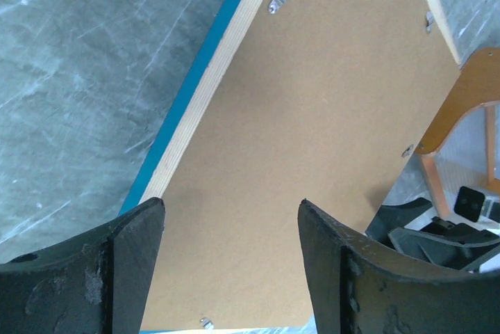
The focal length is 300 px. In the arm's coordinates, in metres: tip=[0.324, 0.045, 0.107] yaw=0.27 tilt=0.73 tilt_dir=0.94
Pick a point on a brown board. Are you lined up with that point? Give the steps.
Brown board: at (339, 76)
Going straight down, the gripper lands at: (164, 147)
Error right in the image: about 0.175 m
Error up in the image: about 0.035 m
Image right, in the arm's axes = (cos(yaw), sin(yaw)) = (cos(0.27), sin(0.27)) = (0.964, 0.267)
Image up, in the arm's axes = (-sin(yaw), cos(yaw)) = (-0.267, 0.964)
Move = error right * image right + error up * image up = 0.175 * (0.964, 0.267) + 0.035 * (-0.267, 0.964) = (0.159, 0.080) m
Goal = tip + move = (0.324, 0.045) + (0.159, 0.080) = (0.483, 0.125) m
Distance to move = sqrt(0.159^2 + 0.080^2) = 0.178 m
Lined up (within 0.02 m)? 0.178 >= 0.02, so no
